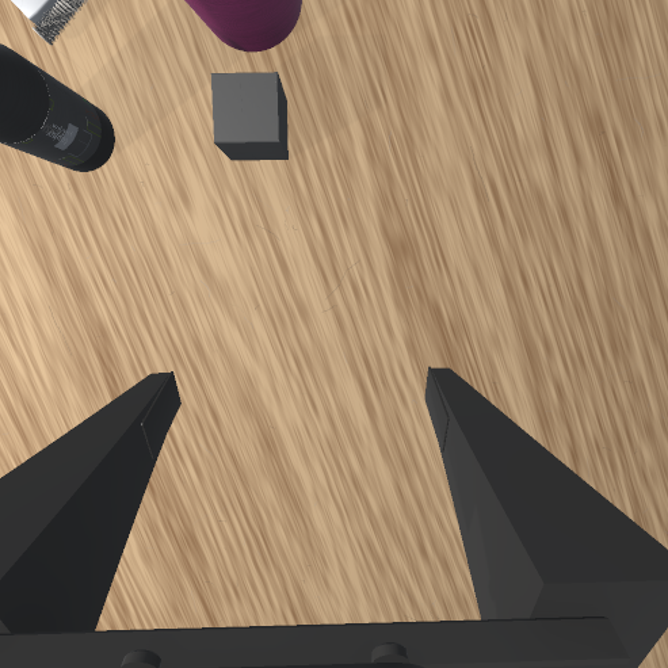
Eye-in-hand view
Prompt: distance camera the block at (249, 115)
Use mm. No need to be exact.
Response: 219 mm.

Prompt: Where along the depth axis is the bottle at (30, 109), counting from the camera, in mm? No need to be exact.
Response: 190 mm.

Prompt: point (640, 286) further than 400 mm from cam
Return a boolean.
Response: False

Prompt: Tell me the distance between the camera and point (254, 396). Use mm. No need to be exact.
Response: 281 mm.

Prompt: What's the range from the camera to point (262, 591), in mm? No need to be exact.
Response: 303 mm.

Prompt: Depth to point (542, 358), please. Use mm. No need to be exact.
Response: 273 mm.

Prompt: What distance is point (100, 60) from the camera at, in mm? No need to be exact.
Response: 250 mm.

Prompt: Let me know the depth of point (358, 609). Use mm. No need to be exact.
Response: 304 mm.

